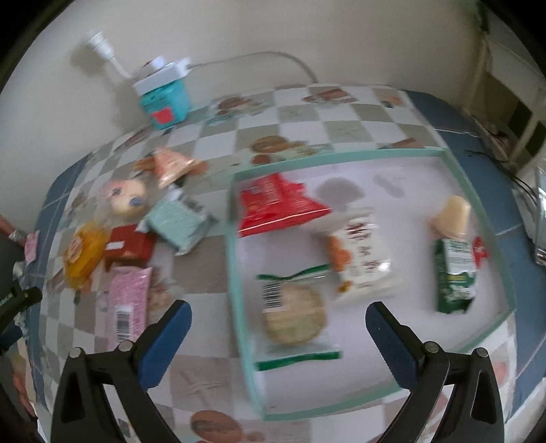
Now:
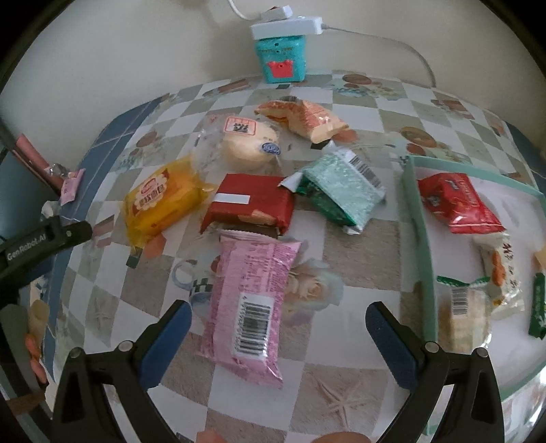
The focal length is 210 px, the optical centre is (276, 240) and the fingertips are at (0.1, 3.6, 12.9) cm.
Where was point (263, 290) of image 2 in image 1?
[125, 302]
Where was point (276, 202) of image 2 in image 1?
[136, 242]
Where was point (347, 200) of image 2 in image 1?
[172, 231]
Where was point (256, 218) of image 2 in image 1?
[127, 256]
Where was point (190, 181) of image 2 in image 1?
[95, 237]
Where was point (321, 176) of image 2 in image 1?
[154, 219]
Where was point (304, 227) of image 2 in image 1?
[160, 255]
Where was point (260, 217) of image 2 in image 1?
[128, 255]
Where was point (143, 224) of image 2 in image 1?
[74, 273]
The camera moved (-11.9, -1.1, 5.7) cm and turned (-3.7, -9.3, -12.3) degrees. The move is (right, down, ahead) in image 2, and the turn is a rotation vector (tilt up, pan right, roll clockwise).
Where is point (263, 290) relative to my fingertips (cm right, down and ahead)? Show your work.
In image 1: (125, 302)
Lens distortion: too large to triangulate
Depth by eye ≈ 12.5 cm
Right of the camera = (x - centre x) · depth / focal length = (263 - 276) · 12.5 / 210 = -0.8 cm
Down from the camera = (y - centre y) · depth / focal length = (290 - 240) · 12.5 / 210 = 3.0 cm
From the fingertips = (right, down, depth) - fingertips = (-0.8, 3.0, 12.5) - (0.1, 3.6, 12.9) = (-0.9, -0.6, -0.4) cm
If I closed now, would that point be between the fingertips? yes
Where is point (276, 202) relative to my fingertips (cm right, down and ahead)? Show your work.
In image 1: (136, 242)
Lens distortion: too large to triangulate
Depth by eye ≈ 16.1 cm
Right of the camera = (x - centre x) · depth / focal length = (276 - 276) · 16.1 / 210 = 0.0 cm
Down from the camera = (y - centre y) · depth / focal length = (202 - 240) · 16.1 / 210 = -2.9 cm
From the fingertips = (right, down, depth) - fingertips = (0.0, -2.9, 16.1) - (0.1, 3.6, 12.9) = (-0.1, -6.5, 3.2) cm
If I closed now, would that point be between the fingertips? no
